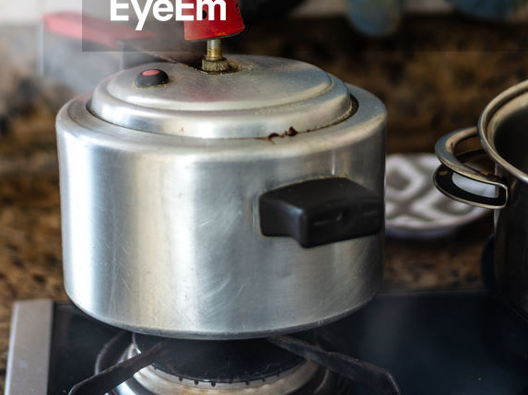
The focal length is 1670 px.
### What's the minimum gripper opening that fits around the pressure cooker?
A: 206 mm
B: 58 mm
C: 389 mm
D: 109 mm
A

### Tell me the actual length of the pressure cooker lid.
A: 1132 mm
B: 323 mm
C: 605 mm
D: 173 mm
D

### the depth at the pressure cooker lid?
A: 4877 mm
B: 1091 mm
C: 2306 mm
B

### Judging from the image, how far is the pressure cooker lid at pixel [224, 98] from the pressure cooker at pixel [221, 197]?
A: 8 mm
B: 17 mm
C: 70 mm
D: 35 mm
C

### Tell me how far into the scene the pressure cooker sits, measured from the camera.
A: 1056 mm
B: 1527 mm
A

